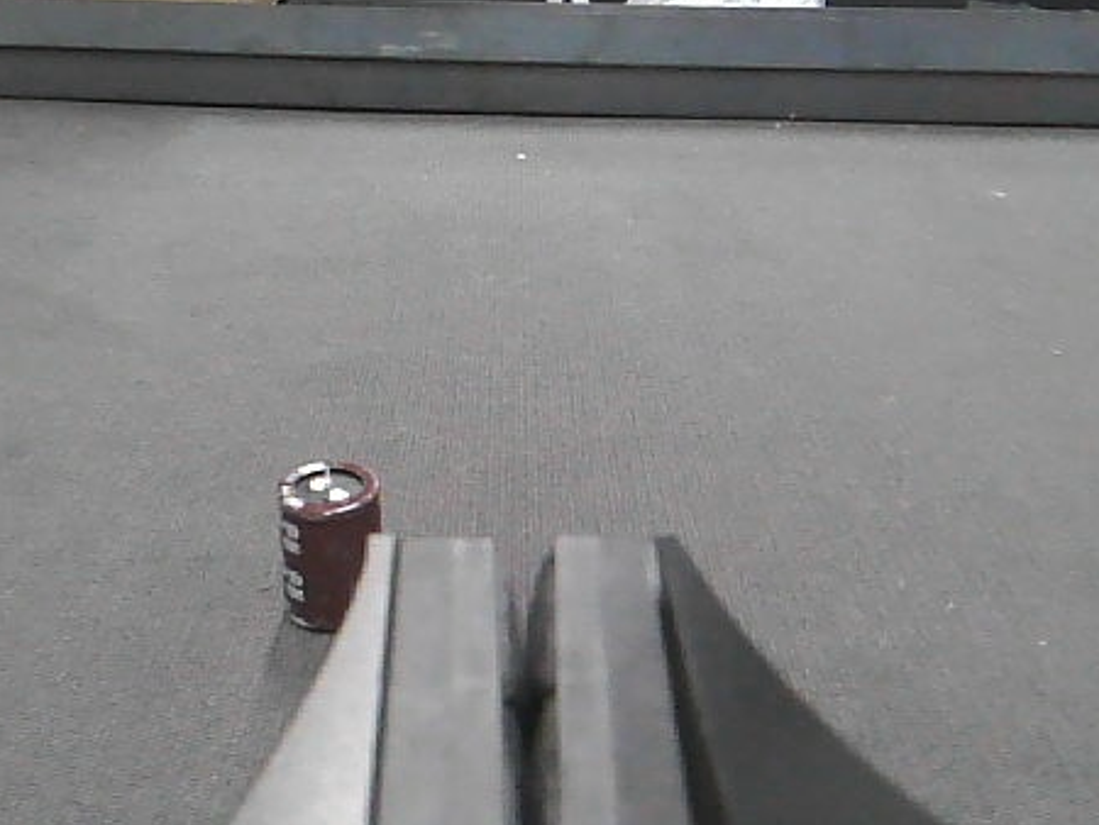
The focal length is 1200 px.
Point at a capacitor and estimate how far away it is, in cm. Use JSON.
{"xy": [323, 543], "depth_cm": 36.1}
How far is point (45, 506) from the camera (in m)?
0.425
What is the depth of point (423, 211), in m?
0.709
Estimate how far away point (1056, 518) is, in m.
0.434
